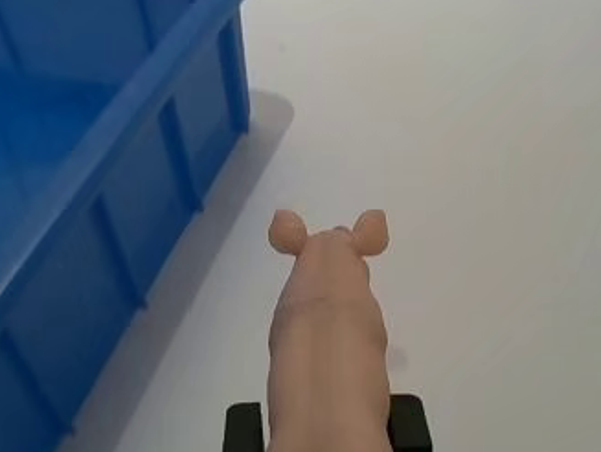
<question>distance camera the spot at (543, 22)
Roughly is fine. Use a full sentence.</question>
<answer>From the lens, the spot at (543, 22) is about 0.34 m away.</answer>
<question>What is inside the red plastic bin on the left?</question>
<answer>The bin on the left is blue, not red, and nothing can be seen inside the part of it that's in view.</answer>
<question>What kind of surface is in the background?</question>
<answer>A plain white surface</answer>
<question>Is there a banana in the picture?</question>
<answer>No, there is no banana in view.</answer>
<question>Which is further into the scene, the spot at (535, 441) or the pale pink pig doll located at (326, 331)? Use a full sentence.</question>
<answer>Given the spot at (535, 441) and the pale pink pig doll located at (326, 331), the farther one from the lens is the spot at (535, 441).</answer>
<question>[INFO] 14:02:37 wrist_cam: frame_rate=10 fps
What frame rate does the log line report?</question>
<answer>The log line reports a frame rate of 10 fps.</answer>
